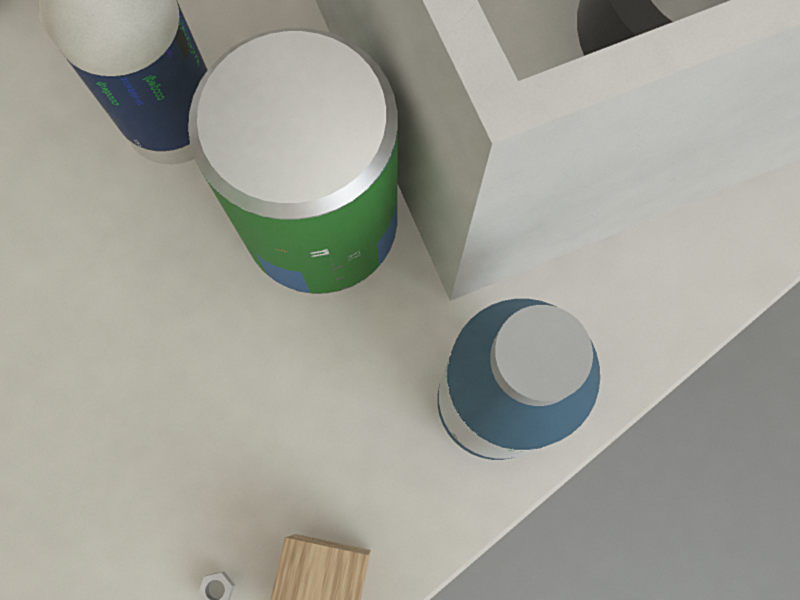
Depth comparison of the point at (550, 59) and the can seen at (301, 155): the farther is the point at (550, 59).
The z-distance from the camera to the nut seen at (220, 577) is 33.5 centimetres.
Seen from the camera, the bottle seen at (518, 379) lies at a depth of 23.9 centimetres.
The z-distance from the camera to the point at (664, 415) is 128.6 centimetres.
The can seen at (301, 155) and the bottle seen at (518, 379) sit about 10.6 centimetres from each other.
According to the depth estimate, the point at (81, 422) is 35.7 centimetres from the camera.
